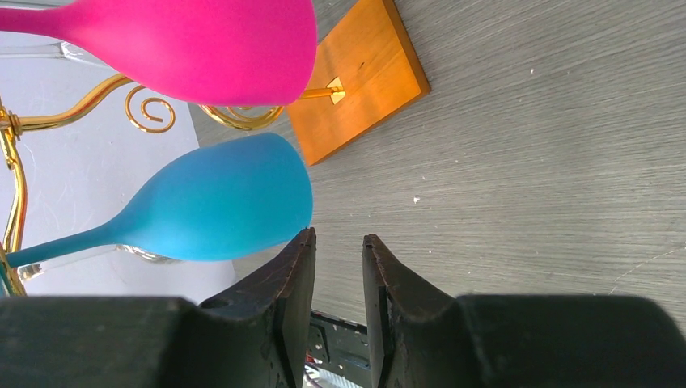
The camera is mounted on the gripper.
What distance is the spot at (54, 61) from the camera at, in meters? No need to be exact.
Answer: In camera coordinates, the spot at (54, 61) has a depth of 0.71 m.
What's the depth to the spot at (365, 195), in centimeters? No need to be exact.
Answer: The spot at (365, 195) has a depth from the camera of 45 cm.
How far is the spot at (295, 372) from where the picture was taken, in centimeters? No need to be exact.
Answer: The spot at (295, 372) has a depth from the camera of 9 cm.
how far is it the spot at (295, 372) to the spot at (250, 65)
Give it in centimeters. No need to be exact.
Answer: The real-world distance between the spot at (295, 372) and the spot at (250, 65) is approximately 15 cm.
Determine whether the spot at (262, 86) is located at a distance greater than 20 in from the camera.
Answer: no
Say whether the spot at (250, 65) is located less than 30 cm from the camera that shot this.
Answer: yes
